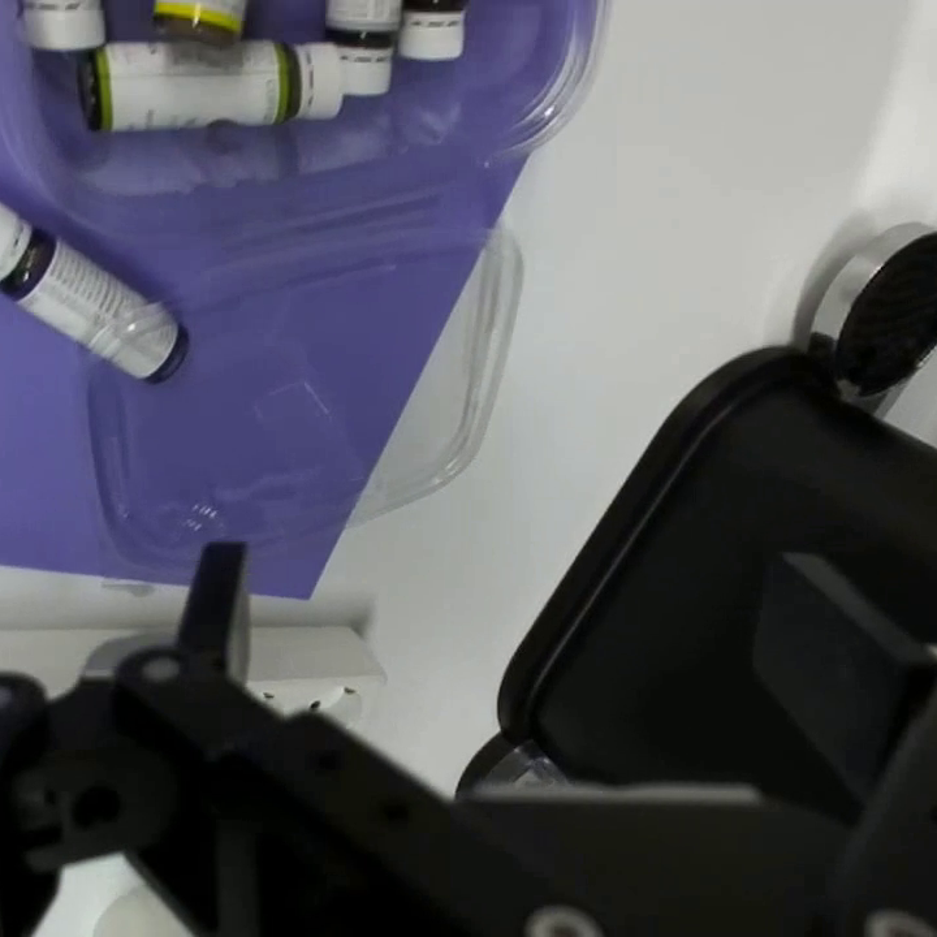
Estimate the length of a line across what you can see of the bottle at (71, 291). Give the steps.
Real size: about 2.4 cm
Opposite edges: (50, 324), (92, 261)
Apparent size = sqrt((92 - 50)^2 + (324 - 261)^2) = 76 px
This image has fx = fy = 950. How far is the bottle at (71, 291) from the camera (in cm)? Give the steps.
Distance from the camera = focal length * real size / apparent size = 950 * 2.4 / 76 = 30.0 cm
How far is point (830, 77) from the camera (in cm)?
44.0
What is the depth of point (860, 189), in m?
0.490
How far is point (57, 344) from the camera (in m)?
0.331
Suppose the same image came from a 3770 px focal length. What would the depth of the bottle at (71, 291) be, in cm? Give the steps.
Distance from the camera = focal length * real size / apparent size = 3770 * 2.4 / 76 = 119.1 cm
